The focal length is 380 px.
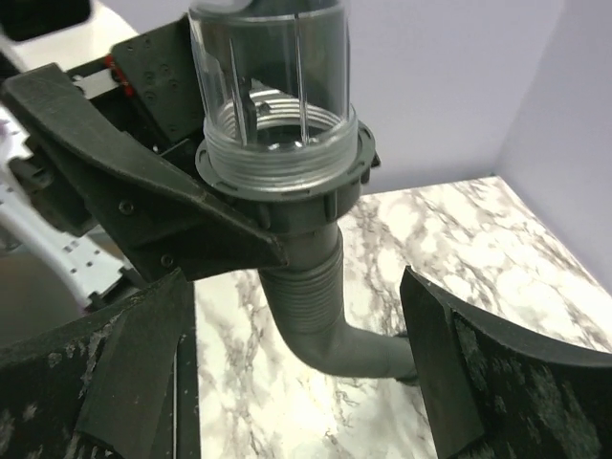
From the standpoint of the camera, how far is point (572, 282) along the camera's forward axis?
674 mm

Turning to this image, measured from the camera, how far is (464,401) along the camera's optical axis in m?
0.090

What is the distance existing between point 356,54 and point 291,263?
0.564 metres

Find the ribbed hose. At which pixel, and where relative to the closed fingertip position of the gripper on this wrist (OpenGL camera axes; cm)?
[316,288], offset (1.0, -0.8, -3.2)

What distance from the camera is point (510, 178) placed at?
0.862 metres

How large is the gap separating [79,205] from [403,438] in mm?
471

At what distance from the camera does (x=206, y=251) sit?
15.4 centimetres

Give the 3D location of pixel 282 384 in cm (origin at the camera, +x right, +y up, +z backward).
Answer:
(-3.8, -22.2, -54.1)

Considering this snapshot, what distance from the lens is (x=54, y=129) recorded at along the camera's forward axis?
13.9cm

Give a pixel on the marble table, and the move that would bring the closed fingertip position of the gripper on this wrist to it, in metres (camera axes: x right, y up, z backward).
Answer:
[459,240], offset (0.303, 0.002, -0.588)

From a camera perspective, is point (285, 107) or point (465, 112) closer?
point (285, 107)

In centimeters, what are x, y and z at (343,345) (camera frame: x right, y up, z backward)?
(2.2, -7.2, -23.6)

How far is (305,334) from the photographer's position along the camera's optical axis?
0.689 ft

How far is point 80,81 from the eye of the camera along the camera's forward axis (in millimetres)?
167

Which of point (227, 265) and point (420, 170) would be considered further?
point (420, 170)

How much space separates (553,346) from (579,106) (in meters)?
0.777

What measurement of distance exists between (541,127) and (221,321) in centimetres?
72.5

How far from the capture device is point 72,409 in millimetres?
76

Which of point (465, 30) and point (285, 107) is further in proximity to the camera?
point (465, 30)
